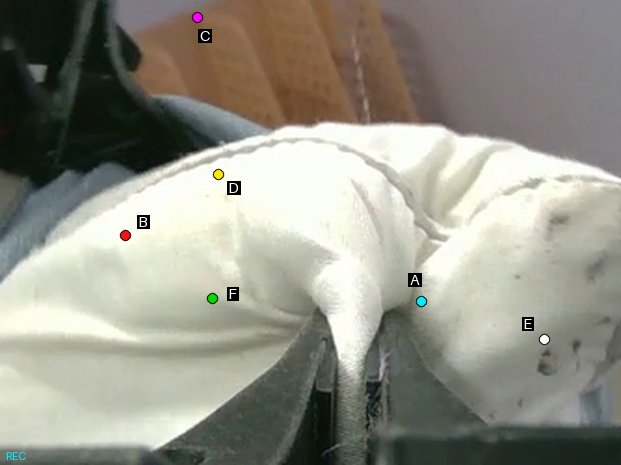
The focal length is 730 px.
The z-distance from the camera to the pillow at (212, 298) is 0.168 m.
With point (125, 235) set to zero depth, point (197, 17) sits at 0.565 m.
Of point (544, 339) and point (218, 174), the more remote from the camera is point (218, 174).
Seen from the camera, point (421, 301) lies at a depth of 0.137 m.
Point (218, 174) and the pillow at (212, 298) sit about 0.029 m from each other.
